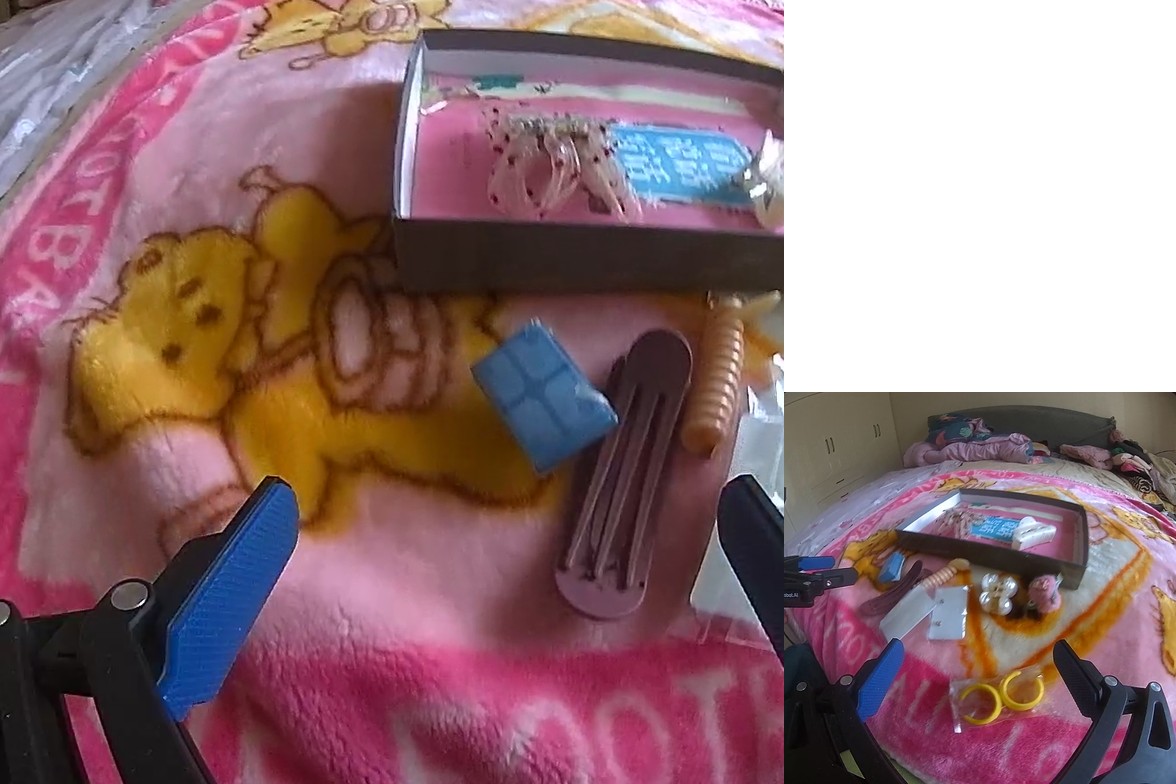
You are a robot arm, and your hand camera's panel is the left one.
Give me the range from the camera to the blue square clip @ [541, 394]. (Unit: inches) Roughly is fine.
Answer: Around 7in.
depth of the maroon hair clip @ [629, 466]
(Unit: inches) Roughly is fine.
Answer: The camera is 7in from the maroon hair clip @ [629, 466].
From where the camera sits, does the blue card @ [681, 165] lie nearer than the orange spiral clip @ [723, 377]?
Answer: No.
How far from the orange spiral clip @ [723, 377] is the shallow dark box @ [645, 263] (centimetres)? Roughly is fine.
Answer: It comes to 6cm.
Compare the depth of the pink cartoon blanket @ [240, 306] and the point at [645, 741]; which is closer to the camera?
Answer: The point at [645, 741], by the look of it.
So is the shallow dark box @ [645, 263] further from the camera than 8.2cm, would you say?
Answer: Yes.
